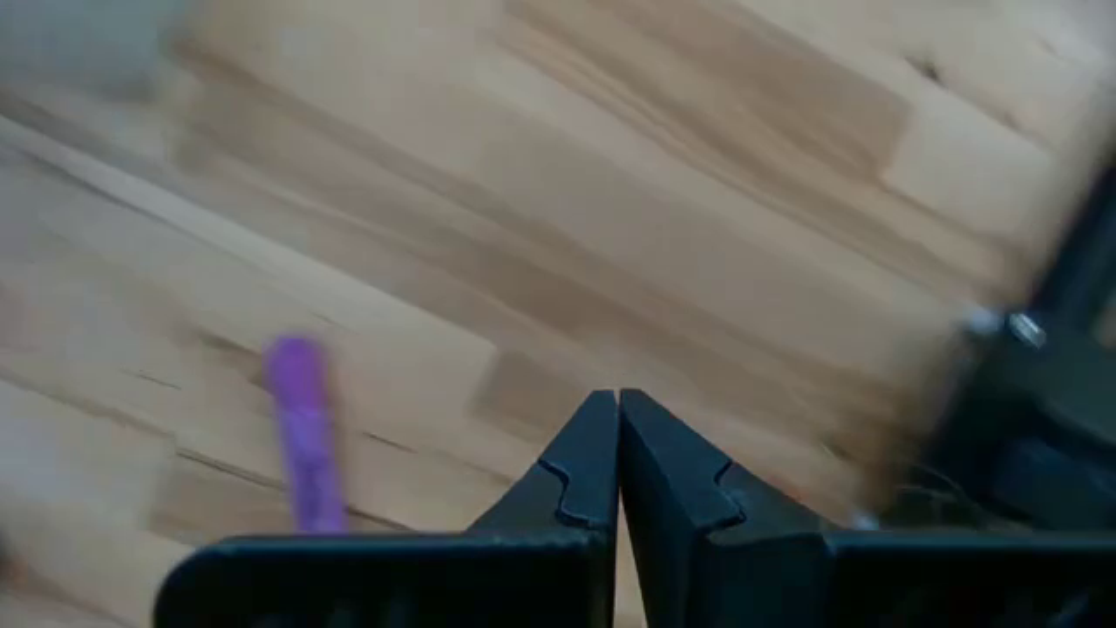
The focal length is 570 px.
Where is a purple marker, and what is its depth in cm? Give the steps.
Pixel: (297, 365)
Edges: (283, 439), (329, 432)
Size in the image = sqrt((329 - 283)^2 + (439 - 432)^2) = 47 px
Actual size: about 1.7 cm
Depth = focal length * actual size / size in the image = 570 * 1.7 / 47 = 20.6 cm
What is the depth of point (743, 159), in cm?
23.5
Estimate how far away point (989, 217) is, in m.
0.249
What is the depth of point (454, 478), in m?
0.242
